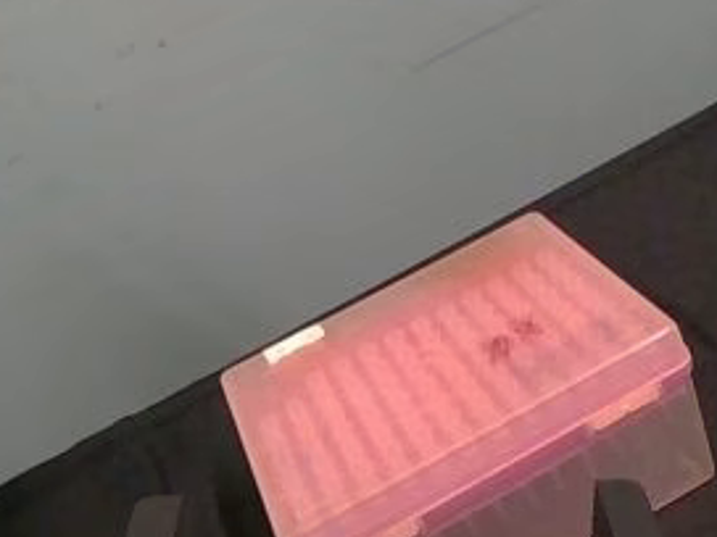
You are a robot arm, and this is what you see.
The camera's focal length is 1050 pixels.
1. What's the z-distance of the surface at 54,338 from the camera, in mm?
657 millimeters.
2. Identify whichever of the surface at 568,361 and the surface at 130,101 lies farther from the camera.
The surface at 130,101.
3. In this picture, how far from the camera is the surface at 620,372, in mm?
274 millimeters.
